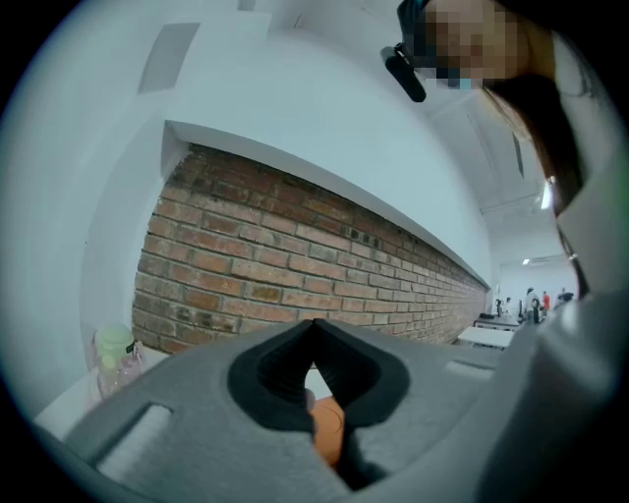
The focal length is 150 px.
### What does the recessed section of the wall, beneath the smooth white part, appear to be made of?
Bricks and mortar

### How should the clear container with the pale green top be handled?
It should be gripped gently around its body and kept upright in case it holds anything that could spill.

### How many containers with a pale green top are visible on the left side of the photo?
One container

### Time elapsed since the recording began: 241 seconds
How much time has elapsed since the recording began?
A total of 241 seconds has elapsed since the recording began.

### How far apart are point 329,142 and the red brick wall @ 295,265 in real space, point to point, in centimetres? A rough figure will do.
approx. 44 cm

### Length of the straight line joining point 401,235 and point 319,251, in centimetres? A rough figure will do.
approx. 53 cm

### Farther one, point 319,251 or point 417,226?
point 417,226

